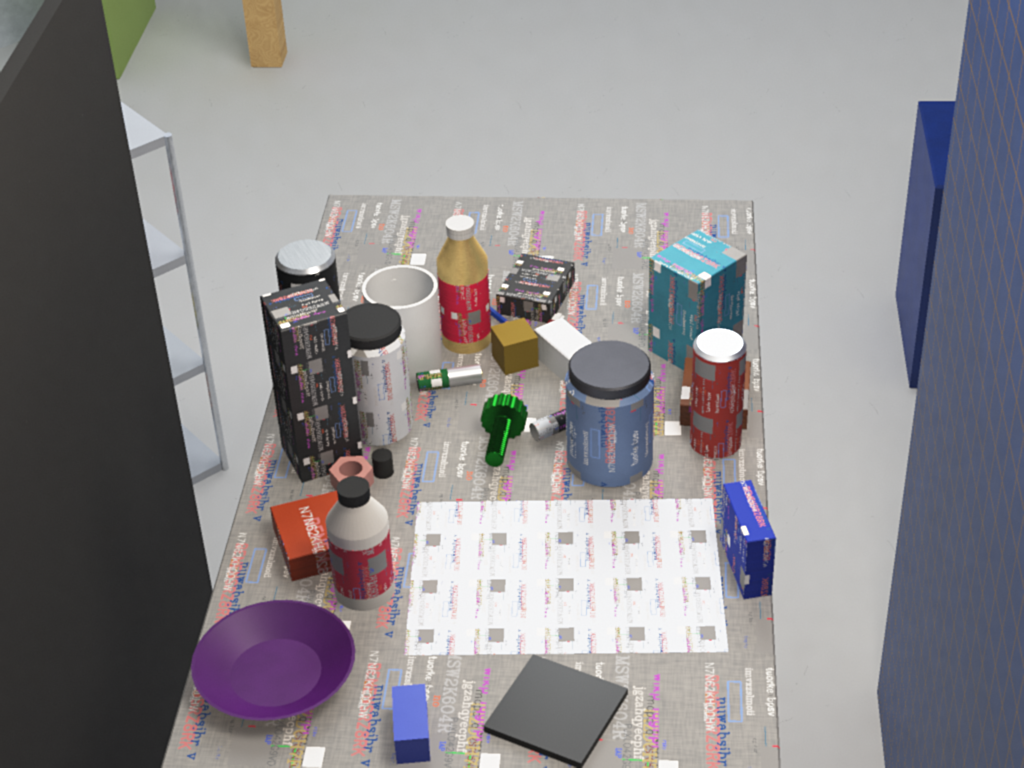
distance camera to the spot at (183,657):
9ft
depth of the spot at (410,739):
5ft
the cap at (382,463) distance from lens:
6ft
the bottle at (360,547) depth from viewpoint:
5ft
